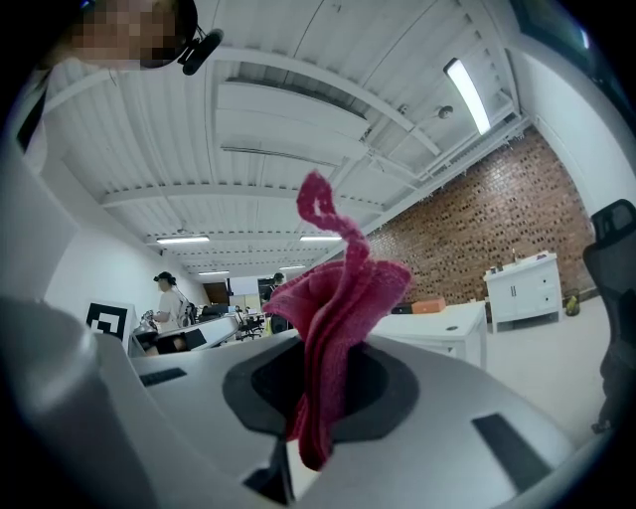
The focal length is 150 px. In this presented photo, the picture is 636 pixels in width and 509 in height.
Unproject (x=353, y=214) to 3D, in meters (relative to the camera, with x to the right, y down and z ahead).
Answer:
(0.771, -0.988, 3.586)

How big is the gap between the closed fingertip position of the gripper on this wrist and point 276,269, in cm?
639.3

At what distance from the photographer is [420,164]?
2105 mm

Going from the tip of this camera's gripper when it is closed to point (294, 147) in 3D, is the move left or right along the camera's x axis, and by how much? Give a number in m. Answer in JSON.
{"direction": "left", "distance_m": 0.292}

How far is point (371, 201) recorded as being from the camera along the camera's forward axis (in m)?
3.199

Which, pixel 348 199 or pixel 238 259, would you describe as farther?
pixel 238 259

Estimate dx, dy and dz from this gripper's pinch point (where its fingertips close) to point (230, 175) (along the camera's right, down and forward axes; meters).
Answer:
(-1.335, -1.203, 1.730)

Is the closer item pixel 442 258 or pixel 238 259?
pixel 442 258

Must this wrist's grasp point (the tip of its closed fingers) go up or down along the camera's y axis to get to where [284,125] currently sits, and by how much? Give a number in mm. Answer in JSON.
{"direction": "up", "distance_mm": 1240}

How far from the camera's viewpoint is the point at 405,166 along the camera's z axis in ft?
6.910

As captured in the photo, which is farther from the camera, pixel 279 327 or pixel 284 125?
pixel 279 327

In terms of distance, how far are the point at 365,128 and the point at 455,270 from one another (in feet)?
8.236

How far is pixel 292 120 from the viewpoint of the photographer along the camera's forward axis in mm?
1079

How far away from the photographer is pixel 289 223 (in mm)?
3584

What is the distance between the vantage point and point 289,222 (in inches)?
138.87

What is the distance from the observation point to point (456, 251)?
1.998 metres

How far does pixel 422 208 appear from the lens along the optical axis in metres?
2.517

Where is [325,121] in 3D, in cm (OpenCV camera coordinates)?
(3.2, -124.8, 113.9)

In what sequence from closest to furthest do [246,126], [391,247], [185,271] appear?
[246,126] → [391,247] → [185,271]

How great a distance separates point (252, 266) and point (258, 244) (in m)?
1.943

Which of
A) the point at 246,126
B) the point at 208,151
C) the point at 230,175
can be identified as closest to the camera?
the point at 246,126

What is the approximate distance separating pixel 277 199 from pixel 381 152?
1759 millimetres

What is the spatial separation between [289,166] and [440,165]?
2392 millimetres

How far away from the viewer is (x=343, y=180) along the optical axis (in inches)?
96.51

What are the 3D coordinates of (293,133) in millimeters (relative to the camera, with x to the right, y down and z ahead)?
(-274, -1165, 1205)

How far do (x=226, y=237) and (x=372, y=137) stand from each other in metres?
3.662

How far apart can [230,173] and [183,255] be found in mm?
4027
